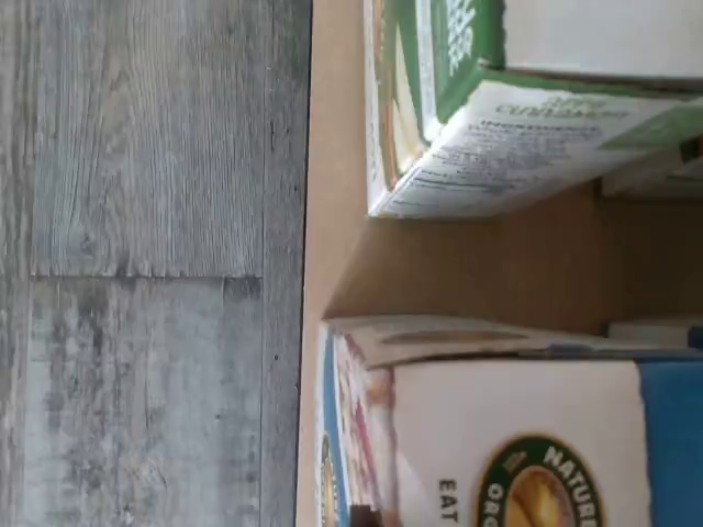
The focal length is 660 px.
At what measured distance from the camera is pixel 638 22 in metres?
0.114

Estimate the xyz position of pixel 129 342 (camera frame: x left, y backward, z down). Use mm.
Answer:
(133, -382, 38)

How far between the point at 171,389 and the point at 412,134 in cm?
26.1

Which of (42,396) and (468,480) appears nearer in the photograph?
(468,480)

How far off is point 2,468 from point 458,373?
357 millimetres

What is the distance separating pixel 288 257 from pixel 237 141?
0.075 m

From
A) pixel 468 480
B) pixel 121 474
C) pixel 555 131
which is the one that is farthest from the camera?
pixel 121 474

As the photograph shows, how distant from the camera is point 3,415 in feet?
1.239

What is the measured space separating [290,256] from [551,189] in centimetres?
19.7

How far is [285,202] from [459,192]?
0.612 ft

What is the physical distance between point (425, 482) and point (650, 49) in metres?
0.082

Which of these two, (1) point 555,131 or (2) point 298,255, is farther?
(2) point 298,255

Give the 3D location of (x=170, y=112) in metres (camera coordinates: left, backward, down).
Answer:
(0.111, -0.390, -0.096)

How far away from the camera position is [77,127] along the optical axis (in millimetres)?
387

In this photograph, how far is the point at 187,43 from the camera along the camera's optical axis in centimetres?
39.3

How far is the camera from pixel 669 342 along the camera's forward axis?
0.255 m

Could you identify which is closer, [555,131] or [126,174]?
[555,131]

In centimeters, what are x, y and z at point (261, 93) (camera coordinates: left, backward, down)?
(5.9, -39.3, -10.8)

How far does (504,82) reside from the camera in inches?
4.48

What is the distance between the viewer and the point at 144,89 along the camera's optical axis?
390 mm

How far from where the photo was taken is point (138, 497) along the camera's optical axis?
0.379 meters

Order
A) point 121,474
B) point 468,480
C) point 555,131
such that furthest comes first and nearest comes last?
point 121,474 → point 555,131 → point 468,480

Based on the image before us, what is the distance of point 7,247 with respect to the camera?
382 mm
